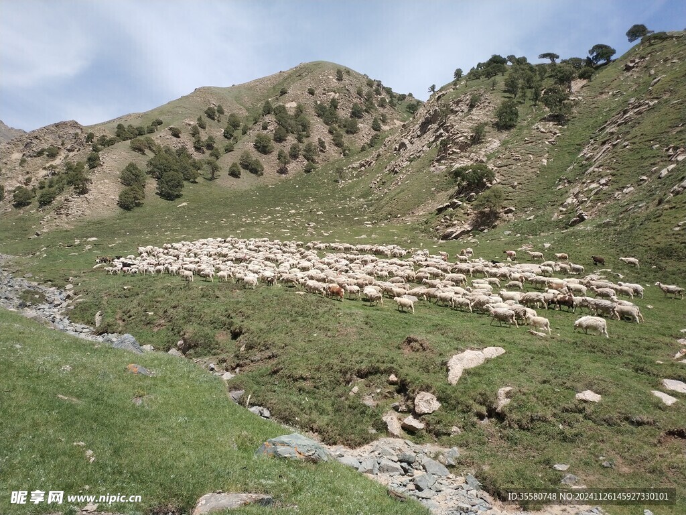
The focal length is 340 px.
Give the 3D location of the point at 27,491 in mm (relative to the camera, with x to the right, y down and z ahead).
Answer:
(-6122, 4525, 6570)

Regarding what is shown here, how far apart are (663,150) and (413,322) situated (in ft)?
139

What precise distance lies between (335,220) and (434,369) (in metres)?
53.0

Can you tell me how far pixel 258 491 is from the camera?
25.8ft

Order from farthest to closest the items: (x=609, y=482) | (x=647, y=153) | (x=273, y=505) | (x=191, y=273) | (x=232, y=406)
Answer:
(x=647, y=153) > (x=191, y=273) > (x=232, y=406) > (x=609, y=482) > (x=273, y=505)

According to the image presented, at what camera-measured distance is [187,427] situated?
10.6m

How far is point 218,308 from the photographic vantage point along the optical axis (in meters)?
24.4

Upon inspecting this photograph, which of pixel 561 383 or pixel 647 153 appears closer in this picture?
pixel 561 383

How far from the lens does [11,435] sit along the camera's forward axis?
786 cm

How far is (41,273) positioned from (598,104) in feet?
308

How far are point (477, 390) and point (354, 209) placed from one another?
205 feet

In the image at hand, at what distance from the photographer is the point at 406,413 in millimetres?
13984

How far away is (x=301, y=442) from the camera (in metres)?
10.4

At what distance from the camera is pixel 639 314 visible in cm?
2044

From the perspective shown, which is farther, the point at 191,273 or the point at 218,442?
the point at 191,273

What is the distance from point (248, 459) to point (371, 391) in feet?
23.5

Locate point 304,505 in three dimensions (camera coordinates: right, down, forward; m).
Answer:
(-0.84, 5.44, 7.43)

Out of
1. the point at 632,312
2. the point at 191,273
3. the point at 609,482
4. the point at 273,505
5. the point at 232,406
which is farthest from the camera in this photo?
the point at 191,273

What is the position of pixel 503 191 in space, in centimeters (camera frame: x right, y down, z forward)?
(2553, -1050, 5394)

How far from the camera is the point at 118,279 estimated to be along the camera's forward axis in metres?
34.1

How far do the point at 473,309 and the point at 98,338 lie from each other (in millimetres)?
25552

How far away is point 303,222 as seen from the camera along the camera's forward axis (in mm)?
64250

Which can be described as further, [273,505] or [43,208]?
[43,208]
